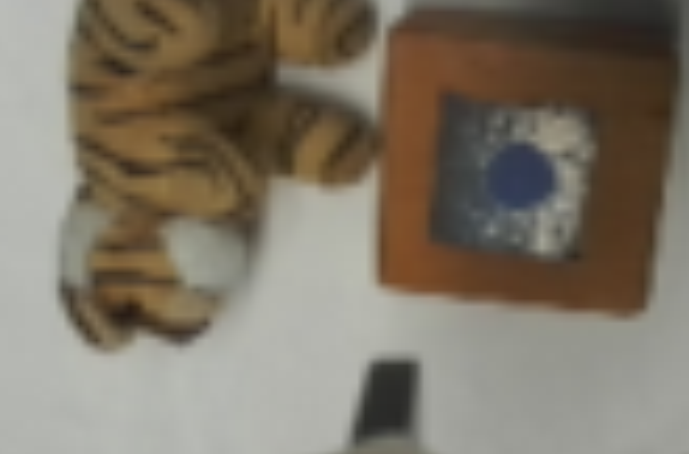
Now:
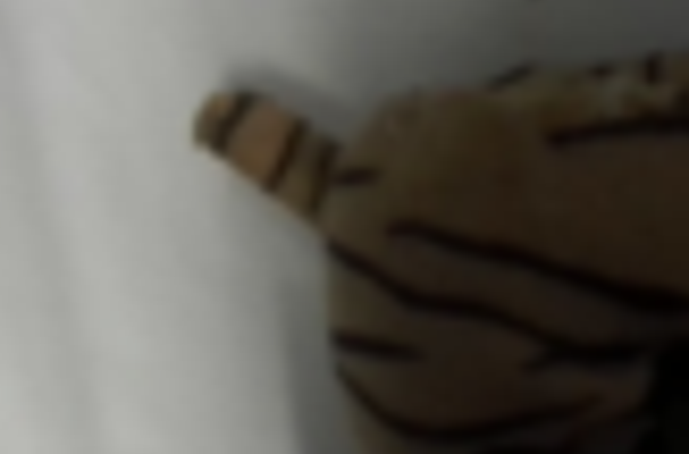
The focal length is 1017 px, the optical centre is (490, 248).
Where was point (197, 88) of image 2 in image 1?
out of view
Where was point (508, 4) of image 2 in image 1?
out of view
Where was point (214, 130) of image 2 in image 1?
out of view
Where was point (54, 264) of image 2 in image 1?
out of view
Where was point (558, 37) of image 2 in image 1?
out of view
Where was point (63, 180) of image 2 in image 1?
out of view
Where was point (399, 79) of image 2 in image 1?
out of view
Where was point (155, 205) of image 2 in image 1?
out of view
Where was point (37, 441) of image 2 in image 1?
out of view
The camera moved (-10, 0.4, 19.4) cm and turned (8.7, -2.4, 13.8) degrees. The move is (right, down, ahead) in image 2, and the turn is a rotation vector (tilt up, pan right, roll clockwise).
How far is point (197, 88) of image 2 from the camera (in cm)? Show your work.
Same point in image 1: out of view, so can't triangulate
Depth by eye: about 17.0 cm
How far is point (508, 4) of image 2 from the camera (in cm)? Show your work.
Same point in image 1: out of view, so can't triangulate
Depth by eye: about 16.4 cm
